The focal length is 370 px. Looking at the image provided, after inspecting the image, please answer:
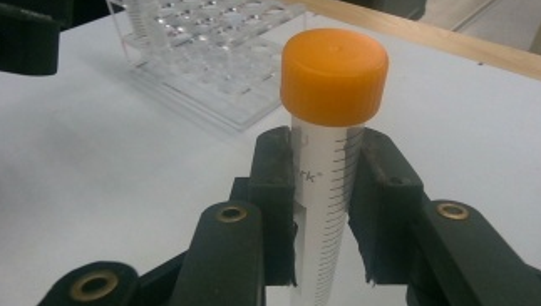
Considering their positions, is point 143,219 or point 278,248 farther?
point 143,219

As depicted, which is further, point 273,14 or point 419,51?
point 419,51

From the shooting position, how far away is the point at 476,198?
0.727ft

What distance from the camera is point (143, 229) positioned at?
0.724ft

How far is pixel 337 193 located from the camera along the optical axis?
0.087 meters

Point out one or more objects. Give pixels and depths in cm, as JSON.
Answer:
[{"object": "orange-capped tube", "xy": [327, 171], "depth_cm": 8.2}]

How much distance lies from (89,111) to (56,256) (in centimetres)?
14.5

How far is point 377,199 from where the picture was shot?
76 mm

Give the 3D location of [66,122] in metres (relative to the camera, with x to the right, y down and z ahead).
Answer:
(-0.164, -0.024, 0.305)

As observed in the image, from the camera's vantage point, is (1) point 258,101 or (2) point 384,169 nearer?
(2) point 384,169

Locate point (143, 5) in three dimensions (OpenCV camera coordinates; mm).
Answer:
(-99, -116, 296)

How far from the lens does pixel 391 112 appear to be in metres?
0.292

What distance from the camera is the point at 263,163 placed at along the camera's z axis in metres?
0.085

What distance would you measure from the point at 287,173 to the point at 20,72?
130 mm

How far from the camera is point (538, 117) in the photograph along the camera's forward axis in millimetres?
276

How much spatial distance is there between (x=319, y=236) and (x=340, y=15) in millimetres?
452

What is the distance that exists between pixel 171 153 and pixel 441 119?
0.688 feet

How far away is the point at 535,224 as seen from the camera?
0.668 ft
